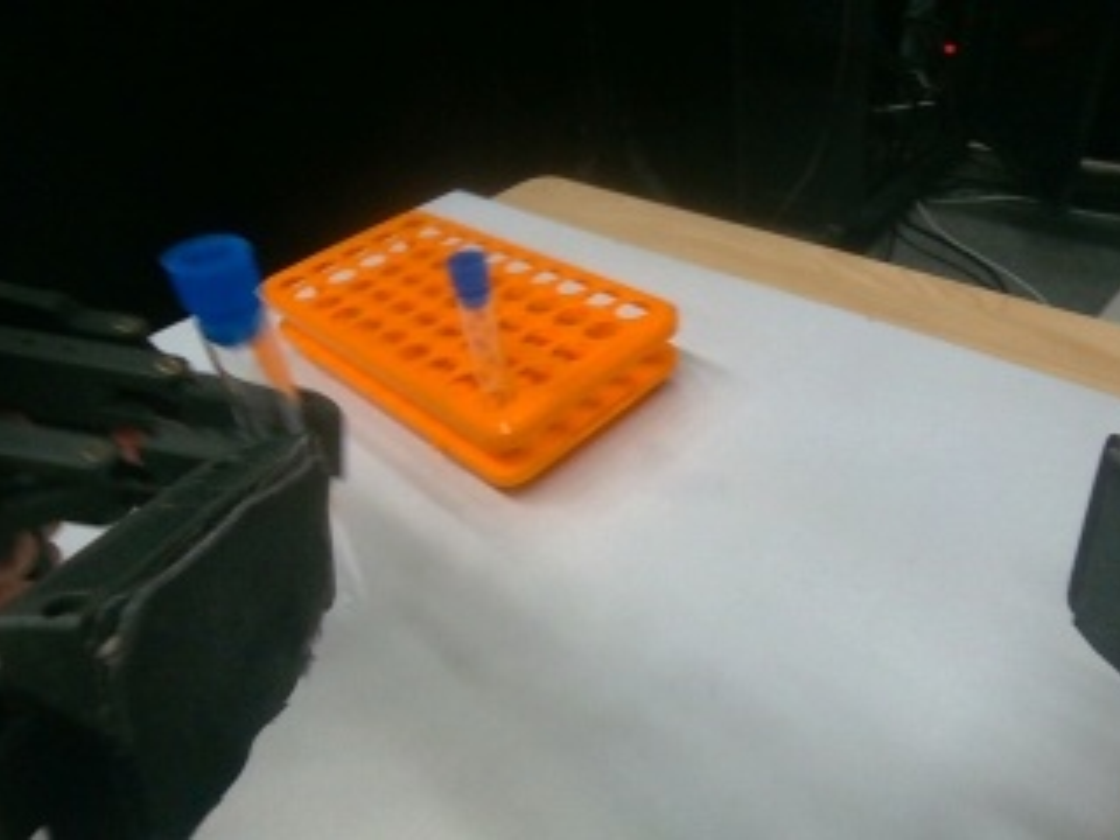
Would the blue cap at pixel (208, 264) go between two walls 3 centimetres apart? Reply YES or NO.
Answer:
YES
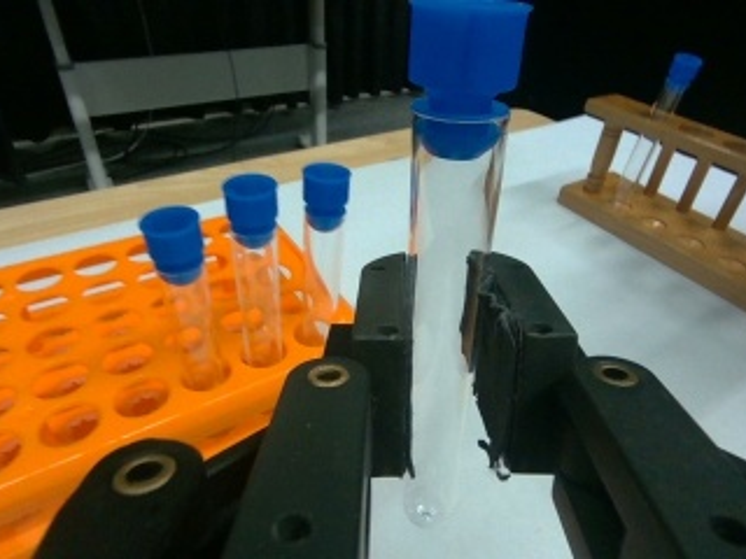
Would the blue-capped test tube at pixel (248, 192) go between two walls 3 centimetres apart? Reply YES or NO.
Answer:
YES
